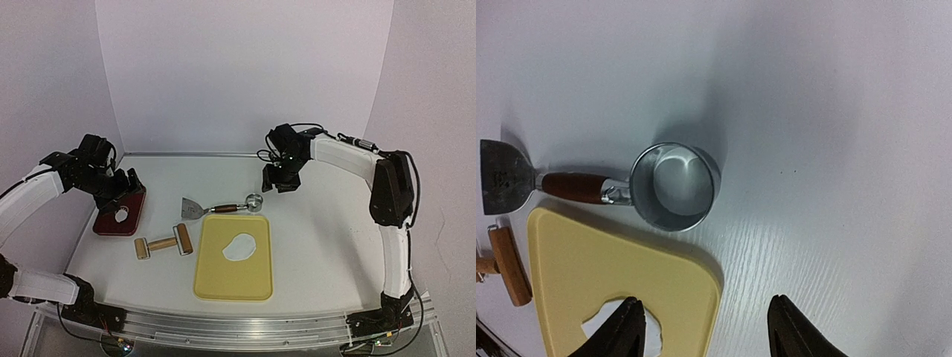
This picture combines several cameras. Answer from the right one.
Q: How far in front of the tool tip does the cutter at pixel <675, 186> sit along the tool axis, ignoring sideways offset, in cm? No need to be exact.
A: 12 cm
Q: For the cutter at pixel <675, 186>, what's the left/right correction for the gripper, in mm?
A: 28 mm to the left
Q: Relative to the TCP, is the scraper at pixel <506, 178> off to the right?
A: nope
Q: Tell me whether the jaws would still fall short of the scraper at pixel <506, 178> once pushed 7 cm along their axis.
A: yep
